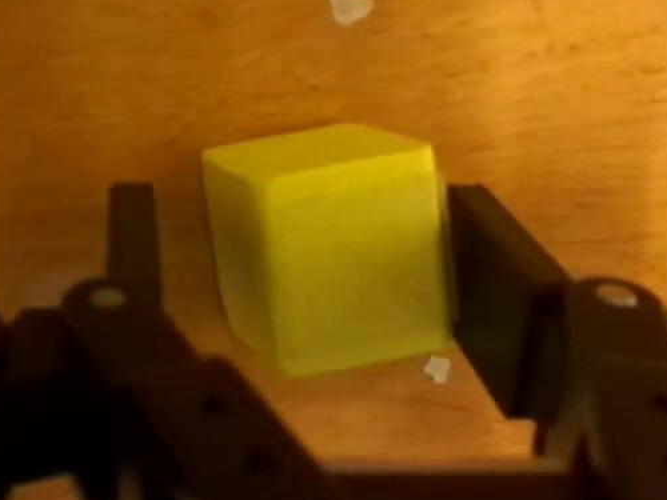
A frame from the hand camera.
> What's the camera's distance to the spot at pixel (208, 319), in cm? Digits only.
18.6
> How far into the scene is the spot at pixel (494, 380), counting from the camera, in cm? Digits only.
15.5
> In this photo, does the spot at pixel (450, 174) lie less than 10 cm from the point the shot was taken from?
No.
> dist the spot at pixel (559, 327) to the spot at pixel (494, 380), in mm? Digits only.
23
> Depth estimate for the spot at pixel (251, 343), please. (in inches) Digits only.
6.7
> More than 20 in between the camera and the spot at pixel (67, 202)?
No.
